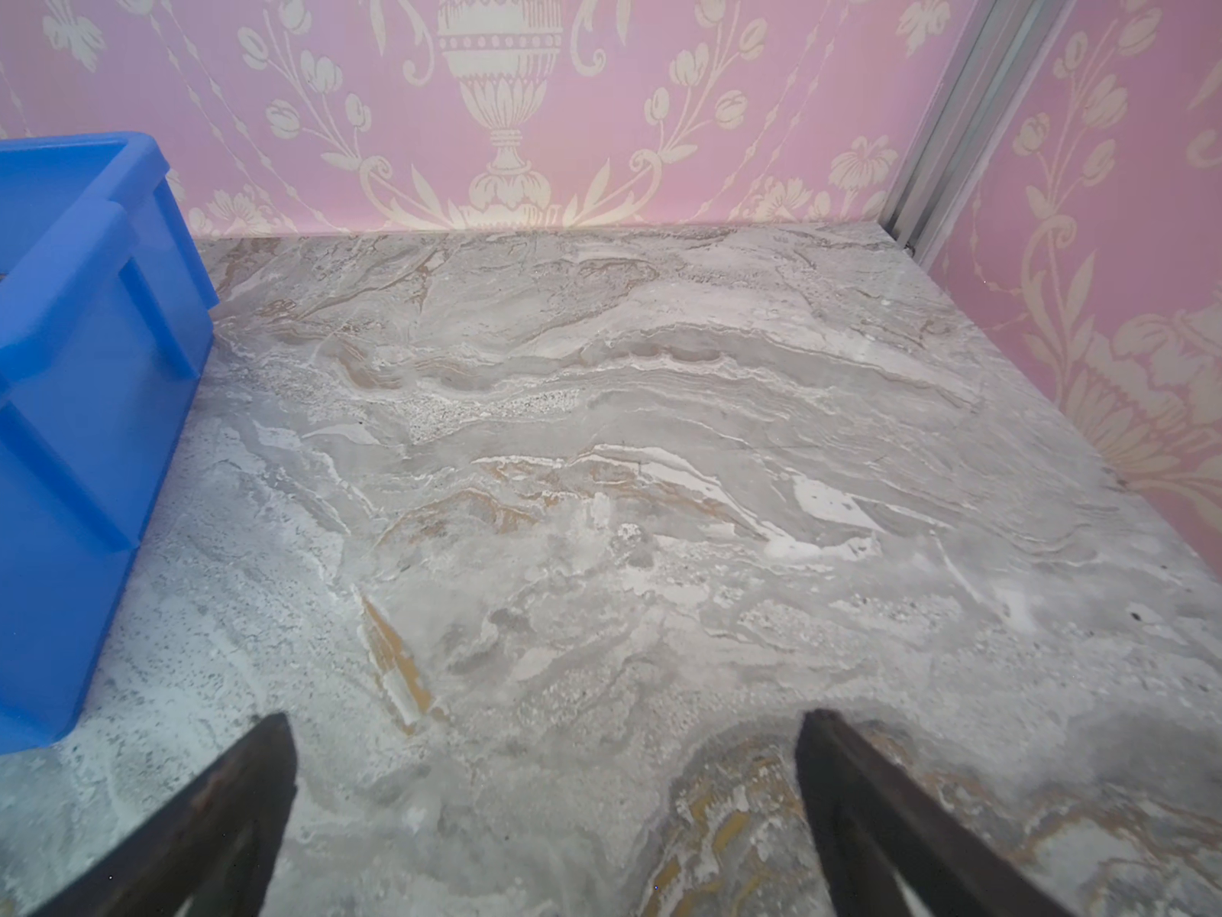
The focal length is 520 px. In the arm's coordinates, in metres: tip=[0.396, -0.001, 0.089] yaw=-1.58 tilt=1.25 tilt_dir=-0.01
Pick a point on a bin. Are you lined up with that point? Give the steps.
Bin: at (6, 398)
Spot straight below the gripper: (542, 835)
Offset right in the image ≈ -0.147 m
Offset up in the image ≈ 0.081 m
Image right, in the arm's axes = (cos(yaw), sin(yaw)) = (cos(-1.58), sin(-1.58)) = (-0.009, -1.000)
Image up, in the arm's axes = (-sin(yaw), cos(yaw)) = (1.000, -0.009)
Move = offset right × image right + offset up × image up = -0.147 × (-0.009, -1.000) + 0.081 × (1.000, -0.009) = (0.082, 0.146) m
Goal = tip + move = (0.396, -0.001) + (0.082, 0.146) = (0.478, 0.145) m
Length of the move = √(0.082² + 0.146²) = 0.167 m
Lined up (within 0.02 m)? 0.167 ≥ 0.02, so no
